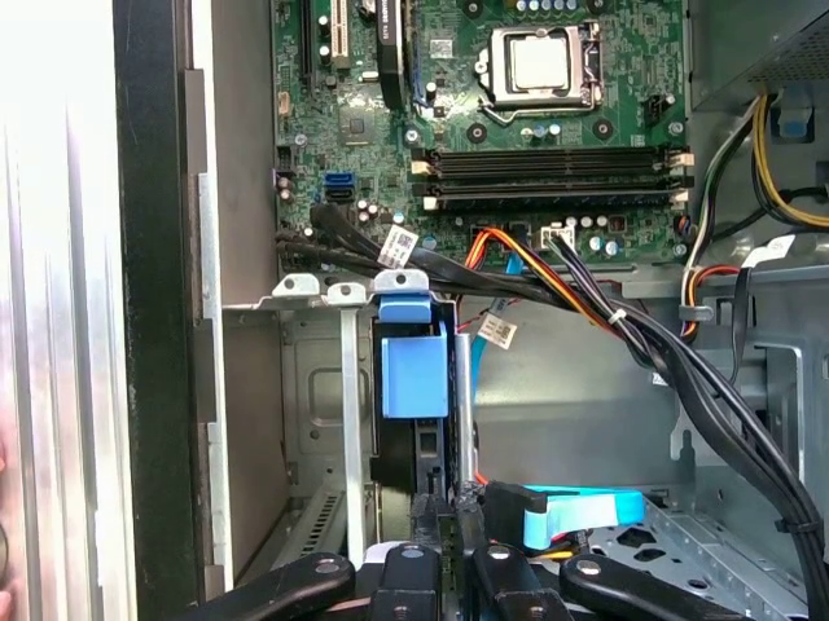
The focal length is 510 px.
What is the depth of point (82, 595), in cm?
32.9
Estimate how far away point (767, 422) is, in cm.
30.9
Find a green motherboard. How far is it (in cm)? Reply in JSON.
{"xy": [338, 126], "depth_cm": 30.5}
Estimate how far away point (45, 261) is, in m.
0.324
